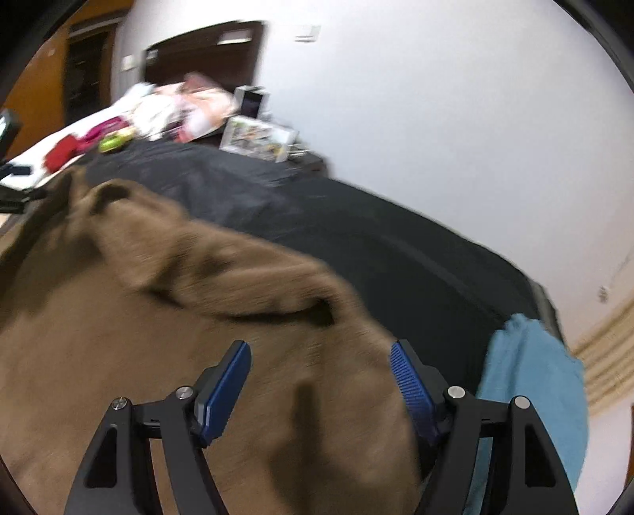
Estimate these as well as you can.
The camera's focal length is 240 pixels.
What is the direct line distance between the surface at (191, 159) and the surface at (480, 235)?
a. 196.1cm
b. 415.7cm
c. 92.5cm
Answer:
c
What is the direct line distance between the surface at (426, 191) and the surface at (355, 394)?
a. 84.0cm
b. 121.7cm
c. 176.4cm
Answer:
a
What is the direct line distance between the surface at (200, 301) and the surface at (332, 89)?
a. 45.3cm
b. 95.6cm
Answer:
b
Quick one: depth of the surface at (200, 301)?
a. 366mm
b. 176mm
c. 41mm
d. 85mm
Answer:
b
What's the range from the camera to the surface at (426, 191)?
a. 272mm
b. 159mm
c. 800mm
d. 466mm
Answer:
c
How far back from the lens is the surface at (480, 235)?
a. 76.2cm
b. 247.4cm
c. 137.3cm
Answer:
a
